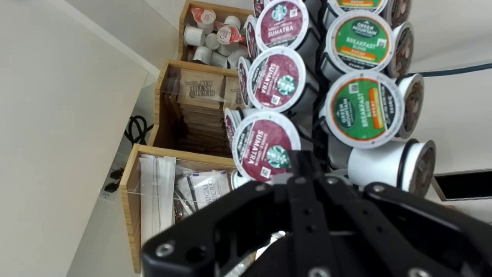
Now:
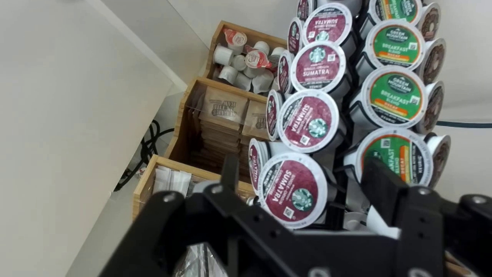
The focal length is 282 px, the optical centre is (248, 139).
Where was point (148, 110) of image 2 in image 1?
[125, 102]
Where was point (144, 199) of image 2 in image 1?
[133, 189]
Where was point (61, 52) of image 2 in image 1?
[22, 53]
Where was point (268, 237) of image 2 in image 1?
on the gripper
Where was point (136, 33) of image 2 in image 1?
[99, 24]
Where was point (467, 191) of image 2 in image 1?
[459, 141]
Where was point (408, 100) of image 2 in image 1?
[375, 44]
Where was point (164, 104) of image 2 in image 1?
[145, 98]
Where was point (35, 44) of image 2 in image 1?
out of view
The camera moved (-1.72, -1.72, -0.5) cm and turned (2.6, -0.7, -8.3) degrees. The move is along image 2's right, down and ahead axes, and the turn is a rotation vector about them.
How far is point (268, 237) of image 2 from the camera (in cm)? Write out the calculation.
In image 1: it moves with the camera, so can't triangulate
Depth ~ 8.4 cm
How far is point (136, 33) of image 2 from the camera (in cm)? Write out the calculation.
In image 1: (99, 24)
Lens distortion: small
Corrected for the turn = (99, 24) rotated by (-2.6, 0.7, 8.3) degrees = (123, 20)
Shift in x = 123 - 136 = -13 px
Pixels from centre = 123 - 248 = -125 px
Depth = (focal length * move right - pixels from centre * move ahead) / shift = (282 * (-1.72) - (-125) * (-0.5)) / (-13) = (-485.04 - 62.5) / (-13) = -547.54 / (-13) = 42.1 cm
